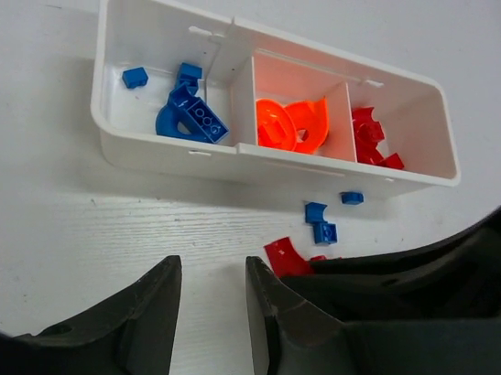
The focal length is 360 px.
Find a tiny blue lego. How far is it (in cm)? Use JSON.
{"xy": [324, 230], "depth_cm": 29.5}
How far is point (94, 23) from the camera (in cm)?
26.5
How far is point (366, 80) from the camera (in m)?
0.293
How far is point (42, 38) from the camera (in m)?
0.247
